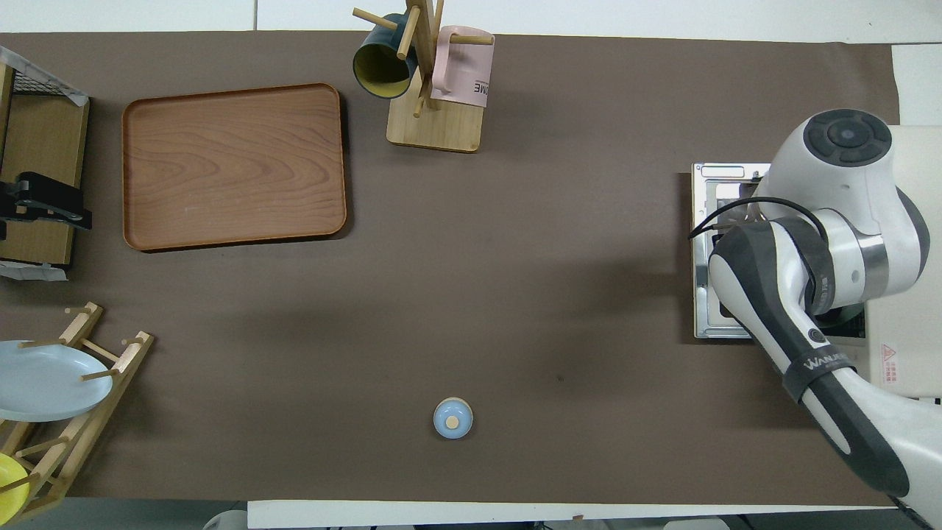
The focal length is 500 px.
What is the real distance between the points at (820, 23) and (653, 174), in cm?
40.7
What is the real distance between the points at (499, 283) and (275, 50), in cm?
56.7
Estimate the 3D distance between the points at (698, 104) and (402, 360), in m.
0.678
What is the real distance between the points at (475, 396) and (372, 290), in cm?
24.8
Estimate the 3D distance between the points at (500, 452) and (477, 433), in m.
0.047
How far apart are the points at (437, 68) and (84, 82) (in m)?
0.676
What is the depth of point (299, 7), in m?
0.891
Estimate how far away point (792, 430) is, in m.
0.834
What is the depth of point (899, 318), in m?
0.649
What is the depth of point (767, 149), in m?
0.877
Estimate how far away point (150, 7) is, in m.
0.893
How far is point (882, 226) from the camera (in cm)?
44.4
